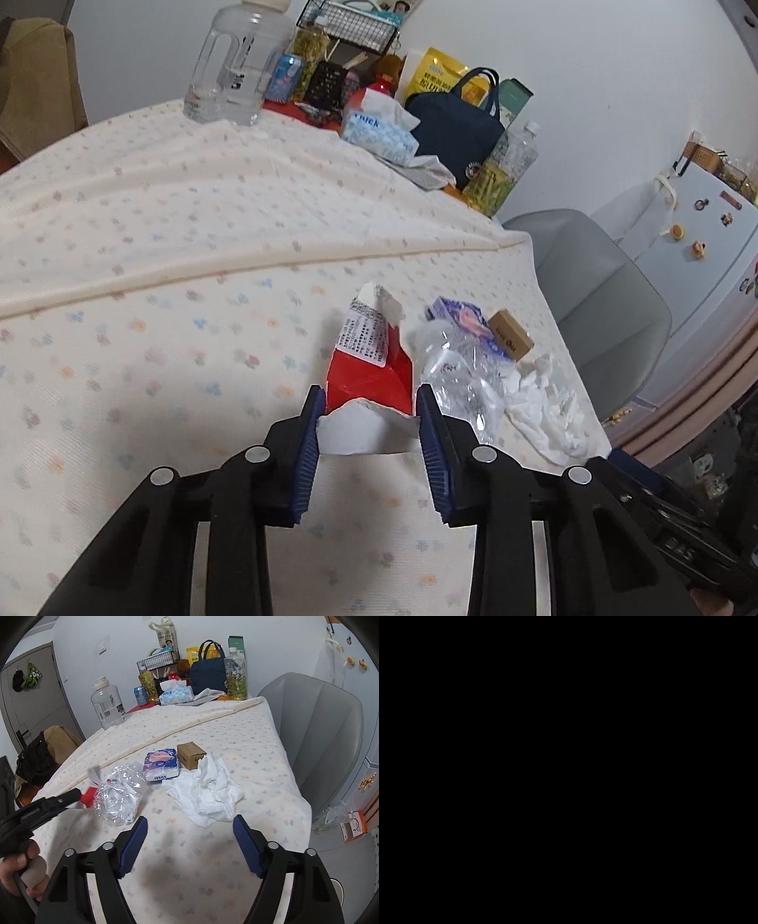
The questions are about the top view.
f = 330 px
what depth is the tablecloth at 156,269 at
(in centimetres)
About 15.7 centimetres.
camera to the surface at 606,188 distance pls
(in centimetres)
About 96.4 centimetres.
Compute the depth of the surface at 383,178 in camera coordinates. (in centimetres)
About 43.5 centimetres.
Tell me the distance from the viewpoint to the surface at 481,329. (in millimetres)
About 260 millimetres.
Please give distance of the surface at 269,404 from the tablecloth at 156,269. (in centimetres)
About 10.3 centimetres.
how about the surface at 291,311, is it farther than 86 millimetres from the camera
Yes.
